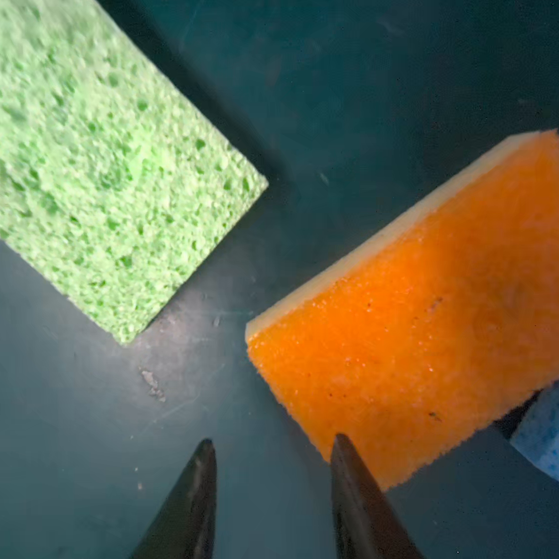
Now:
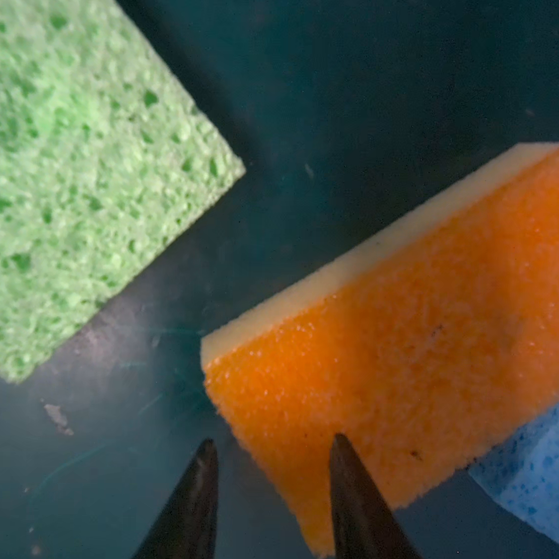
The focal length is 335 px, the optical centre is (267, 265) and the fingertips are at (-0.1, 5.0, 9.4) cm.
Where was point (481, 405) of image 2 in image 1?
[492, 370]
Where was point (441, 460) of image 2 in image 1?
[460, 421]
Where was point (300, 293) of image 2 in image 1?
[323, 275]
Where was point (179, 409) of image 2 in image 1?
[240, 374]
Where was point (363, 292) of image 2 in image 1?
[365, 274]
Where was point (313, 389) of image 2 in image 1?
[332, 355]
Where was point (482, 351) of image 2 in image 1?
[484, 320]
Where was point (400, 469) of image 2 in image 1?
[420, 428]
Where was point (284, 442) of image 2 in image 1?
[313, 399]
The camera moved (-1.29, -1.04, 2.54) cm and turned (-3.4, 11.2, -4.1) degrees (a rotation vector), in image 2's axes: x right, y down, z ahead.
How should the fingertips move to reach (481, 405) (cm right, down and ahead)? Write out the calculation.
In image 1: (492, 370)
Lens distortion: small
Without the rotation = (492, 370) rotated by (3.4, -11.2, 4.1) degrees = (398, 351)
Shift in x = 398 - 481 = -83 px
Pixels from centre = 398 - 267 = 131 px
Depth = (focal length · move right - pixels from centre · move ahead) / shift = (335 · (-1.29) - 131 · 2.54) / (-83) = (-432.15 - 332.74) / (-83) = -764.89 / (-83) = 9.2 cm
Right of the camera ≈ 5.9 cm
Down from the camera ≈ 3.6 cm
From the fingertips = (right, down, depth) - fingertips = (5.9, 3.6, 9.2) - (-0.1, 5.0, 9.4) = (6.0, -1.4, -0.2) cm
Between the fingers? no
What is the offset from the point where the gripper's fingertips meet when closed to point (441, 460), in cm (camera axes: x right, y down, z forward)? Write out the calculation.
In image 1: (460, 421)
Lens distortion: small
Without the rotation = (460, 421) rotated by (3.4, -11.2, 4.1) degrees = (368, 396)
Shift in x = 368 - 441 = -73 px
Pixels from centre = 368 - 267 = 101 px
Depth = (focal length · move right - pixels from centre · move ahead) / shift = (335 · (-1.29) - 101 · 2.54) / (-73) = (-432.15 - 256.54) / (-73) = -688.69 / (-73) = 9.4 cm
Right of the camera ≈ 4.9 cm
Down from the camera ≈ 5.2 cm
From the fingertips = (right, down, depth) - fingertips = (4.9, 5.2, 9.4) - (-0.1, 5.0, 9.4) = (5.0, 0.2, 0.0) cm
Between the fingers? maybe
